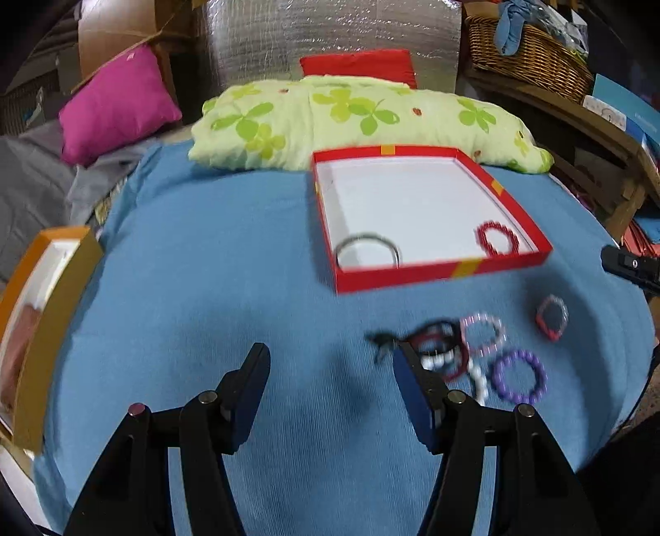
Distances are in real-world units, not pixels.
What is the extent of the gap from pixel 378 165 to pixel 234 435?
0.402 m

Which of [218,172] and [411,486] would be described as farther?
[218,172]

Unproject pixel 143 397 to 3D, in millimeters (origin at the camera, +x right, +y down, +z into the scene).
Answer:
(-164, 101, 161)

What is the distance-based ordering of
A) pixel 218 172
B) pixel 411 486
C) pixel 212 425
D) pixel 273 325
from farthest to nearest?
pixel 218 172
pixel 273 325
pixel 411 486
pixel 212 425

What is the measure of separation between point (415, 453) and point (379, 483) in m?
0.032

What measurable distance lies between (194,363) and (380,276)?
0.175 meters

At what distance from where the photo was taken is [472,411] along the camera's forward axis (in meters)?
0.065

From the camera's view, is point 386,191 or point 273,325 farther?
point 386,191

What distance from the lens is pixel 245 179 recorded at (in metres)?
0.393

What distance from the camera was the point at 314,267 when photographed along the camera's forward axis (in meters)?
0.247

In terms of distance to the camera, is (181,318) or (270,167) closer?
(181,318)

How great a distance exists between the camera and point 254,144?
0.352 meters

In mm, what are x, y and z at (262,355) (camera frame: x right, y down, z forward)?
(-31, 33, 109)

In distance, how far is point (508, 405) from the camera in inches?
5.73

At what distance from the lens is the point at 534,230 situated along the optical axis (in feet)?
0.788

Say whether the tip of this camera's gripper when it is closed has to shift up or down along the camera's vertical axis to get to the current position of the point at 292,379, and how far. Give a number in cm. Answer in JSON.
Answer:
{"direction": "down", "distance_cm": 3.6}

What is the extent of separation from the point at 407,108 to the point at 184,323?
1.572ft

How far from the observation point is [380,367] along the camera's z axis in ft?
0.585

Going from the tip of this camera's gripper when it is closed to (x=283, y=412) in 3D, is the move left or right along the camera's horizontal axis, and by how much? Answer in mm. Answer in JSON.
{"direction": "left", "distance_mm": 32}

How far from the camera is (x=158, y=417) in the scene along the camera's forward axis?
64mm

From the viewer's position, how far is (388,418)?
0.155 meters

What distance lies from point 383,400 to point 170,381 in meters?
0.173

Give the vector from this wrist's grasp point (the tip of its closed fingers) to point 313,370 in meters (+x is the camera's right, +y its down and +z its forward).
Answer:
(-0.012, 0.030, 0.049)

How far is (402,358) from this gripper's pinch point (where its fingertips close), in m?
0.041

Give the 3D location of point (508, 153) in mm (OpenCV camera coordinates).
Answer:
(372, -270, 378)

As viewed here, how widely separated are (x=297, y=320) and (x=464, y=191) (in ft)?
1.000

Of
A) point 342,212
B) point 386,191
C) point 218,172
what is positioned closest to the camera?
point 342,212
